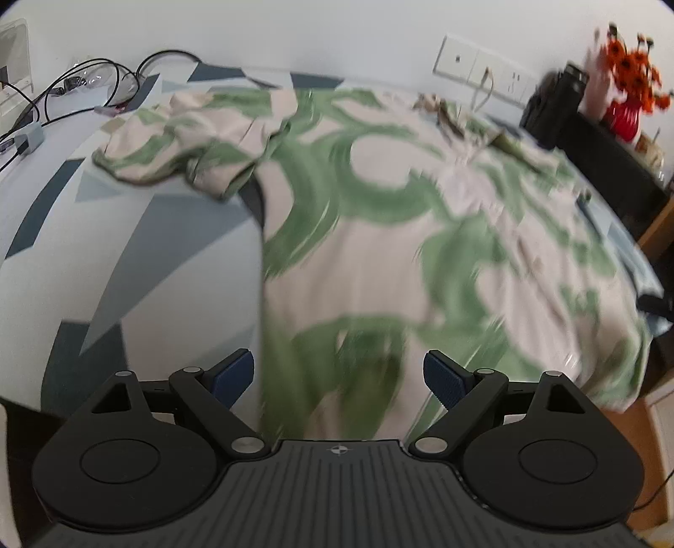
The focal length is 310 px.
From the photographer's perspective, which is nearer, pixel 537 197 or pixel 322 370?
pixel 322 370

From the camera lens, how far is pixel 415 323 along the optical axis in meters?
0.190

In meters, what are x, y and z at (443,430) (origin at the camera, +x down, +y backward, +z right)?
(0.034, -0.066, 0.024)

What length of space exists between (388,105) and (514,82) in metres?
0.408

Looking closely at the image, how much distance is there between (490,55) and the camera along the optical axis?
486mm

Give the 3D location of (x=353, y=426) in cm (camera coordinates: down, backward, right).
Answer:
(7.3, -15.1, 0.8)

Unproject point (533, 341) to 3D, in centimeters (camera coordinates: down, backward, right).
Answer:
(4.3, -20.2, 14.5)

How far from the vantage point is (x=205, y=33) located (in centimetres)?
38.4

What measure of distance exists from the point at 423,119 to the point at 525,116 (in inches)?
16.55

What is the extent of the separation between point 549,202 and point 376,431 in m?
0.376

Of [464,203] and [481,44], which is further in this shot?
[481,44]

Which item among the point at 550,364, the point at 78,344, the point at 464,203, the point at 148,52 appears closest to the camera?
the point at 78,344

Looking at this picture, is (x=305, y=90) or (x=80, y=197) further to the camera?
(x=305, y=90)

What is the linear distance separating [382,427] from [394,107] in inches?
17.10

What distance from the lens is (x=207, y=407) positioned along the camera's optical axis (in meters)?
0.074

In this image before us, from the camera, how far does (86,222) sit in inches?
7.48

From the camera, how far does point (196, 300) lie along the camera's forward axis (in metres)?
0.178

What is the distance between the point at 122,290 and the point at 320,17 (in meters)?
0.534

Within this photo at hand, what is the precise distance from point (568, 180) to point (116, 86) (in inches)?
31.21

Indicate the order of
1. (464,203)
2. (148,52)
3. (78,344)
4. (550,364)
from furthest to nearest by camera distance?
1. (148,52)
2. (464,203)
3. (550,364)
4. (78,344)

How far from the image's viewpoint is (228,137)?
0.274 metres

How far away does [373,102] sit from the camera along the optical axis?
41.2cm

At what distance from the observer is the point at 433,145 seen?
35.9 cm
